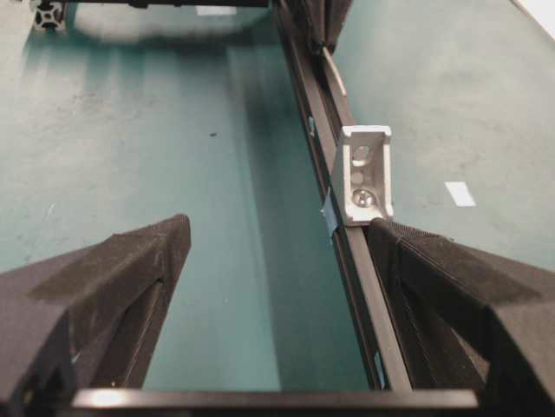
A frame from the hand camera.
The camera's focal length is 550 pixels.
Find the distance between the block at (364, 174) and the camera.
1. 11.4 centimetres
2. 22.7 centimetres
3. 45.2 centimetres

2.

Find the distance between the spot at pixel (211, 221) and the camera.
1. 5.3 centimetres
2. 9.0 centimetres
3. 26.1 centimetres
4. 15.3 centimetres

3.

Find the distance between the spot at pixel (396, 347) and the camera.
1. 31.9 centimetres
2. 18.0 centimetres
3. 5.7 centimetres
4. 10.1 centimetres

2.

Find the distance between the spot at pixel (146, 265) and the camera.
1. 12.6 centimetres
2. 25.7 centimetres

1.

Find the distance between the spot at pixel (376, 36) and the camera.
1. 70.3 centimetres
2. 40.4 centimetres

2.

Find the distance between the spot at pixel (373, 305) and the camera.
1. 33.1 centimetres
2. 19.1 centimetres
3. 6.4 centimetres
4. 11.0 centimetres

2.

